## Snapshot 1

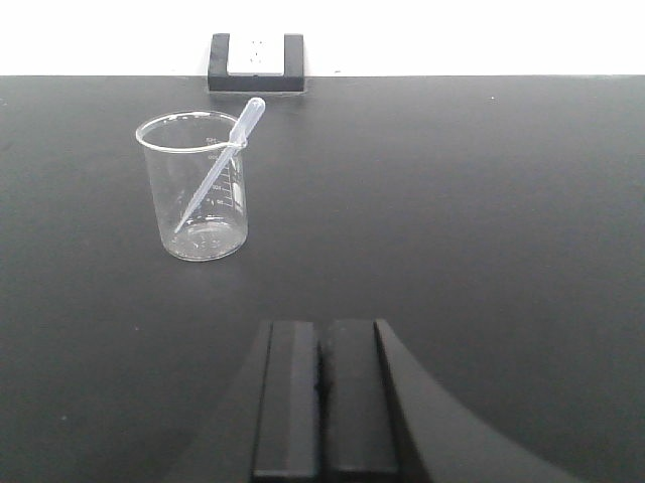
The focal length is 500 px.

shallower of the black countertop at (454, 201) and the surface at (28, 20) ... black countertop at (454, 201)
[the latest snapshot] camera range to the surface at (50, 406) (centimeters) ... 28
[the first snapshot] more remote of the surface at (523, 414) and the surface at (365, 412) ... surface at (523, 414)
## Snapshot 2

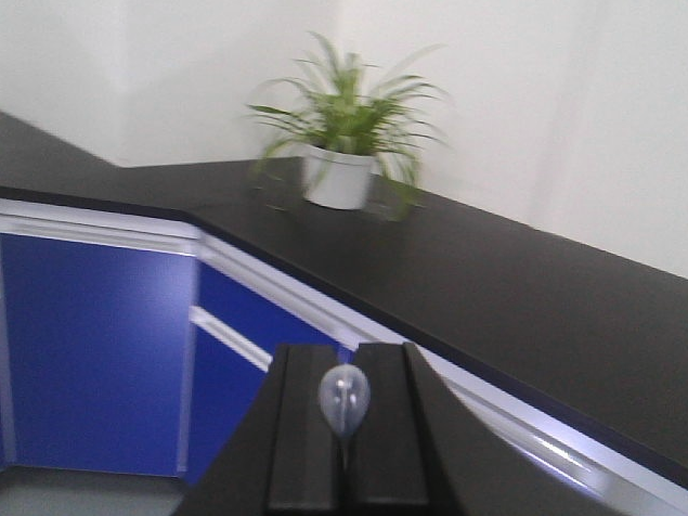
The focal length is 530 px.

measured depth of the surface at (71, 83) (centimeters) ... 121
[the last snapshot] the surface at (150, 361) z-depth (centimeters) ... 114
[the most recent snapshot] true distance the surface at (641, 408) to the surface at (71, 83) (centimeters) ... 126
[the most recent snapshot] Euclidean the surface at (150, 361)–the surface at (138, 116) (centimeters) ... 56
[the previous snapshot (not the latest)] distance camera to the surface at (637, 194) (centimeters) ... 49
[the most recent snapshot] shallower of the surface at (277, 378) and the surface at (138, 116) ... surface at (277, 378)
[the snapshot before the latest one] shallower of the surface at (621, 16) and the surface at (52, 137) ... surface at (52, 137)
